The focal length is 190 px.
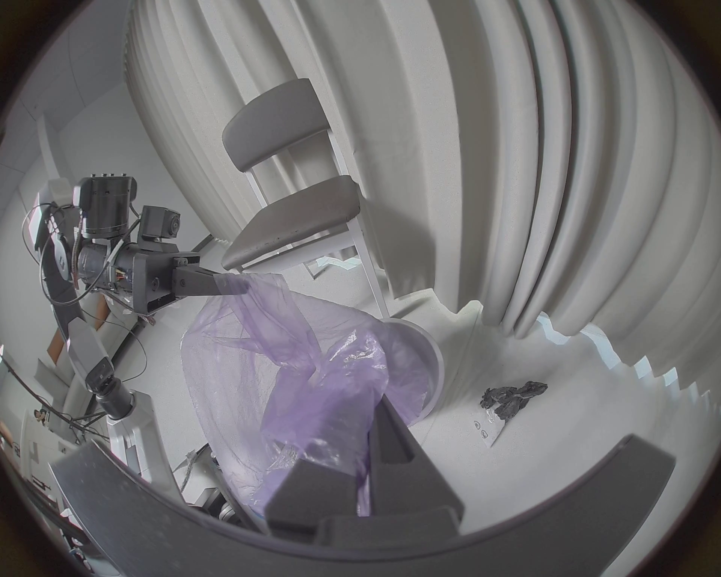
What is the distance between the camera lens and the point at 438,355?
1.089 feet

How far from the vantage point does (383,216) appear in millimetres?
493

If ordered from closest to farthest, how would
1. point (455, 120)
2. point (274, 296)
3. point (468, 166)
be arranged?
point (274, 296), point (455, 120), point (468, 166)

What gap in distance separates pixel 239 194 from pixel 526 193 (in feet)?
3.953

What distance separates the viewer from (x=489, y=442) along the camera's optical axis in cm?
33.6

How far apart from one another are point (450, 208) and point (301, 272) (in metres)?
0.883

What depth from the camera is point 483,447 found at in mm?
349

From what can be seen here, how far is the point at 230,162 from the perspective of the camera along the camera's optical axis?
0.718 m

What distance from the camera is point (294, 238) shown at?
0.395 m

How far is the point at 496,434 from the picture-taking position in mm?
335

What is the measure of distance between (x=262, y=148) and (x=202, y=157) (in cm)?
69.9

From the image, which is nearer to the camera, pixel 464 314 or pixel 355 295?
pixel 464 314

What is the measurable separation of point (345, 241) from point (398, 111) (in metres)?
0.312

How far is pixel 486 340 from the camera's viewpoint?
1.744 feet

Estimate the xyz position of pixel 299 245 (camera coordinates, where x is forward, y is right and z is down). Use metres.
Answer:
(0.427, -0.140, -0.099)

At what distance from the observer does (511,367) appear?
451 millimetres

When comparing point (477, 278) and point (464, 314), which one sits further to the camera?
point (464, 314)

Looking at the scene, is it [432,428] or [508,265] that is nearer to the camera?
[508,265]

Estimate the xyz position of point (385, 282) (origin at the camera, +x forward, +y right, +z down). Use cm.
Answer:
(83.0, 10.8, -3.1)

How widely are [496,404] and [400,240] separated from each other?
490 millimetres

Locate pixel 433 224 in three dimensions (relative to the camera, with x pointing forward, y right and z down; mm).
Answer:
(495, 197, -177)

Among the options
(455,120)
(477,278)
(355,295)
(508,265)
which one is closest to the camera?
(455,120)

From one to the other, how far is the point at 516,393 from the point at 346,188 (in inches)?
24.68
